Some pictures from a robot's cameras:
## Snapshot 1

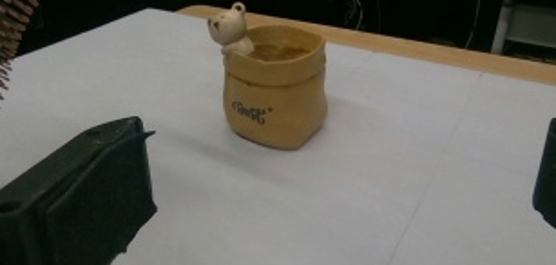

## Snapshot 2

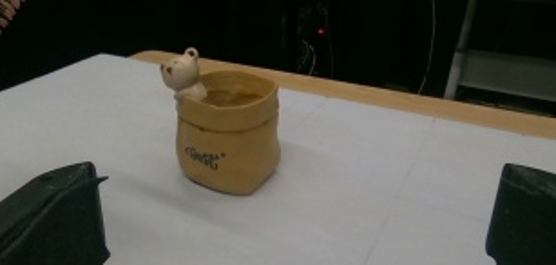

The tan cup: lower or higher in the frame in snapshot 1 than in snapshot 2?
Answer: higher
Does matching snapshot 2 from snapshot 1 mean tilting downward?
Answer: no
